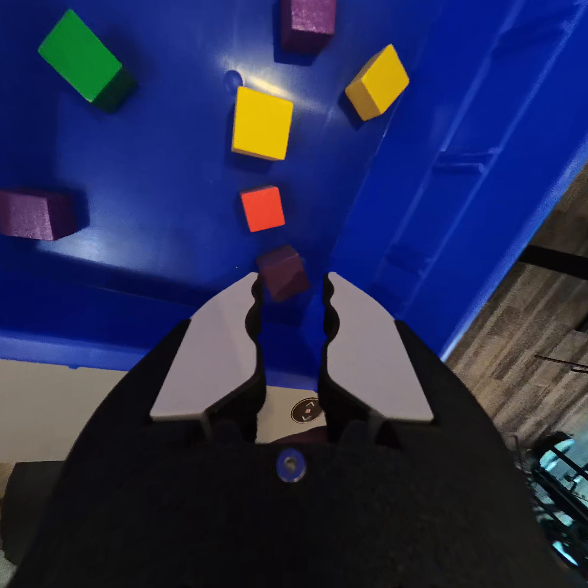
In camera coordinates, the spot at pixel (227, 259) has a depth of 16.6 centimeters.
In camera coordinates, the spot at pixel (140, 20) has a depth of 11.0 centimeters.
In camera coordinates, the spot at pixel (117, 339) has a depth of 12.5 centimeters.
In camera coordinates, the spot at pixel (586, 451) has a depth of 278.1 centimeters.
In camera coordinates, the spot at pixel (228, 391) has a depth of 6.7 centimeters.
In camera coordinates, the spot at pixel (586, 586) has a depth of 134.0 centimeters.
